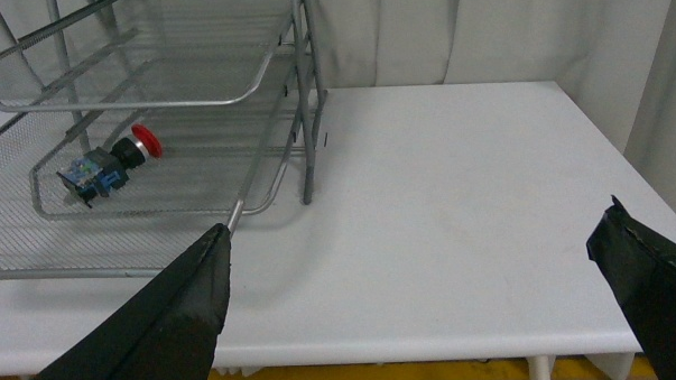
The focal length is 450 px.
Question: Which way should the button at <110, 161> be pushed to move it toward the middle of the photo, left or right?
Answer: Right

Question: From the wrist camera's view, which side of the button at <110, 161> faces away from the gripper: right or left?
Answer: Left

